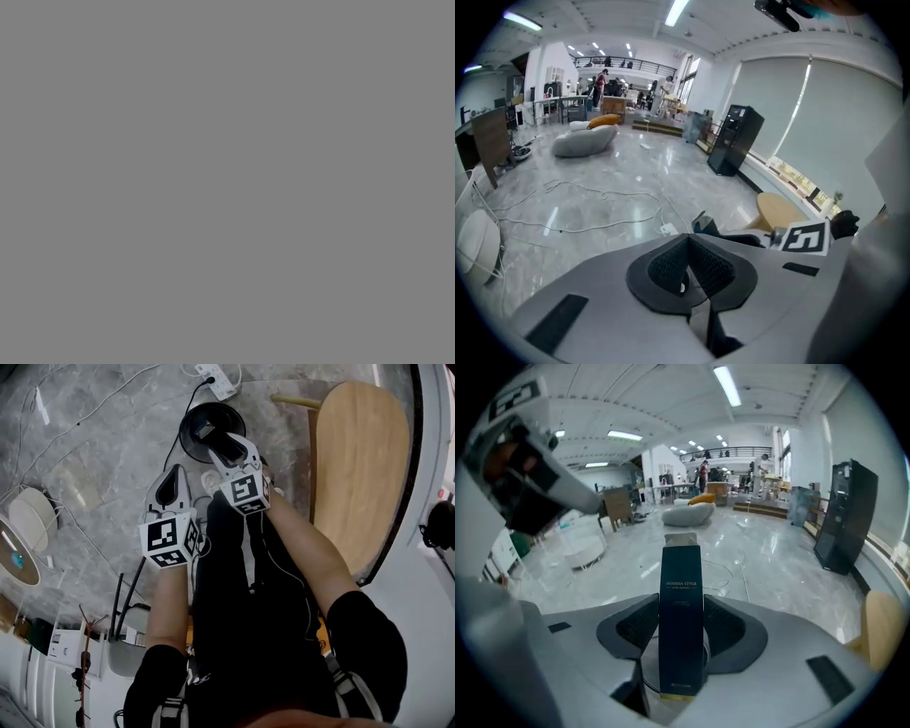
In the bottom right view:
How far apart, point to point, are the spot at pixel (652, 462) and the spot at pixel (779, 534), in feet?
17.8
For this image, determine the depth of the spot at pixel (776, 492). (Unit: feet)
9.6
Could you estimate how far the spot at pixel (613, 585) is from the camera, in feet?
2.2
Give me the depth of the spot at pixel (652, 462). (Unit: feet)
13.7
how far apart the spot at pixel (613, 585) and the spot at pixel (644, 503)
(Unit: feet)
14.8
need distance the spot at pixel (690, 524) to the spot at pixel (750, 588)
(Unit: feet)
3.9
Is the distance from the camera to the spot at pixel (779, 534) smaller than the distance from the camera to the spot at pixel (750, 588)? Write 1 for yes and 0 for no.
0
